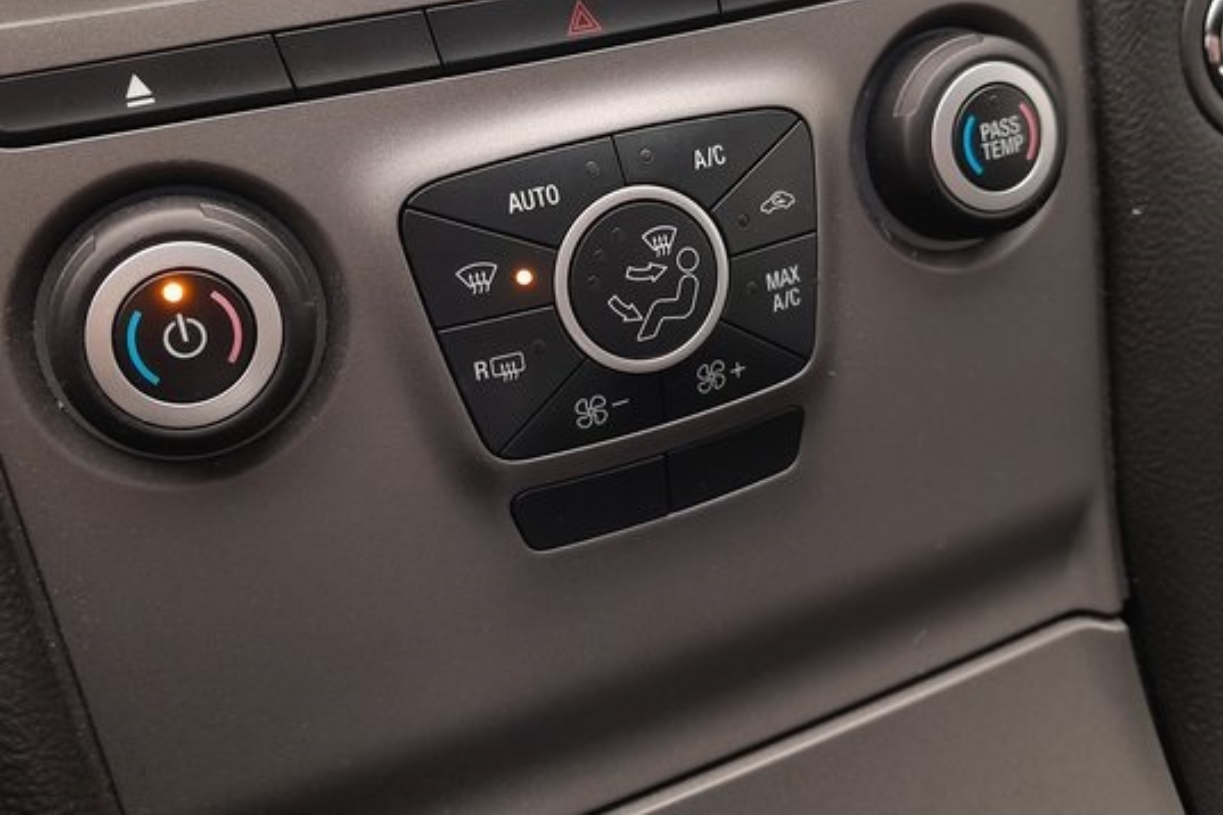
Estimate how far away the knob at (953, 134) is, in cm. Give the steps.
Opposite edges: (965, 30), (965, 239)
True size ≈ 4.4 cm
Apparent size = 239 - 30 = 209 px
Focal length ≈ 1140 px
Depth = focal length · true size / apparent size = 1140 · 4.4 / 209 = 24.0 cm
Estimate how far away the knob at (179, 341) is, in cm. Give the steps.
Opposite edges: (34, 325), (326, 325)
True size ≈ 4.9 cm
Apparent size = 326 - 34 = 292 px
Depth = focal length · true size / apparent size = 1140 · 4.9 / 292 = 19.1 cm
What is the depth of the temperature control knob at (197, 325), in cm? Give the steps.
Opposite edges: (34, 325), (326, 325)
True size ≈ 4.9 cm
Apparent size = 326 - 34 = 292 px
Depth = focal length · true size / apparent size = 1140 · 4.9 / 292 = 19.1 cm
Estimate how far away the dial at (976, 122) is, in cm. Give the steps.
Opposite edges: (964, 30), (964, 239)
True size ≈ 4.4 cm
Apparent size = 239 - 30 = 209 px
Depth = focal length · true size / apparent size = 1140 · 4.4 / 209 = 24.0 cm
